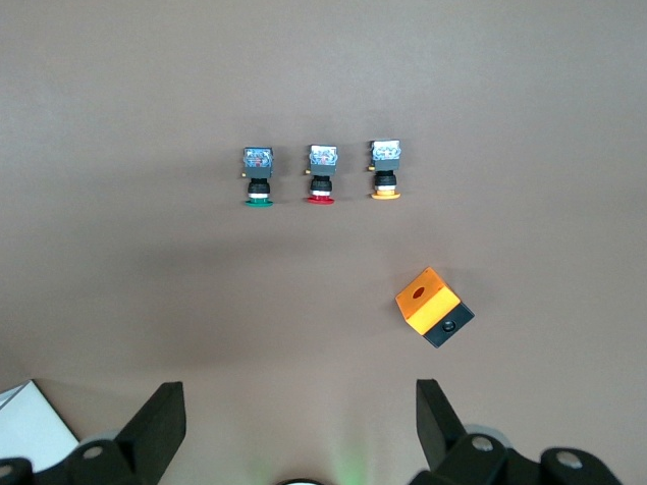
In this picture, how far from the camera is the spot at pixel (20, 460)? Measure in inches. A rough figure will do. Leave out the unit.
4
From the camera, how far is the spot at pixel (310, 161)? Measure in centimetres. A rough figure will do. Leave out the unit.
51
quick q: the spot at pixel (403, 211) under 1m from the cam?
Yes.
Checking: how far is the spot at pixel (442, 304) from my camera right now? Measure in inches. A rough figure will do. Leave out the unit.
21
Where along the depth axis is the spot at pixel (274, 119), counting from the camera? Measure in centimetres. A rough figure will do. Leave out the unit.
52
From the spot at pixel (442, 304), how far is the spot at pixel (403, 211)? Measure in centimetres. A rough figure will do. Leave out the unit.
14
